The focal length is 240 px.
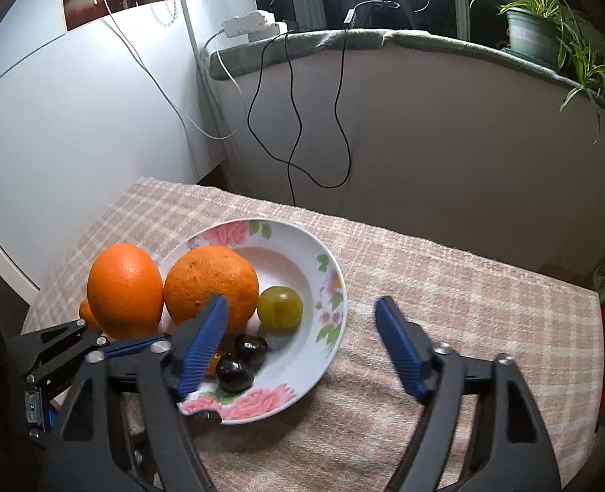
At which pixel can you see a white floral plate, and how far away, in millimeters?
(321, 298), 174 millimeters

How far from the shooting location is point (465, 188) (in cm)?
41.5

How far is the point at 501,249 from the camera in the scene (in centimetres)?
45.7

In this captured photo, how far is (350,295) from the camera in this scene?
20.0cm

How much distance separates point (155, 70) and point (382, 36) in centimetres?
48.4

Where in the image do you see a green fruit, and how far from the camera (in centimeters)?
[280,309], 16.5 centimeters

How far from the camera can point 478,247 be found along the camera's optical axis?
491 mm

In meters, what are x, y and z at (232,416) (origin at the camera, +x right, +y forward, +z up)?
(-0.042, 0.118, -0.104)

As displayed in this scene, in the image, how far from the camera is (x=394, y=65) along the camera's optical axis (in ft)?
1.025

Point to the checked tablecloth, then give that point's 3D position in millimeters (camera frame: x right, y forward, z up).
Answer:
[456,286], at (138, 186, -37)

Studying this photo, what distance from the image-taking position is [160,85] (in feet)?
1.331

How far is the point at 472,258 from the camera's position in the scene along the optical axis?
0.663 feet

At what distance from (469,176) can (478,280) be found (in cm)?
31.8

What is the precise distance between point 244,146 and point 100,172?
37.6cm

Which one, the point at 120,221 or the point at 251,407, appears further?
the point at 120,221

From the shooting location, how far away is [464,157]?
373 mm

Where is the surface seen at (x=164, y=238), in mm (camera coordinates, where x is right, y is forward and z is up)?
(-180, 283, 8)

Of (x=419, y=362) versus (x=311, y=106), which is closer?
(x=419, y=362)

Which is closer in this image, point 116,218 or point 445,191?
point 116,218

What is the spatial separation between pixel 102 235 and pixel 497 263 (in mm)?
559
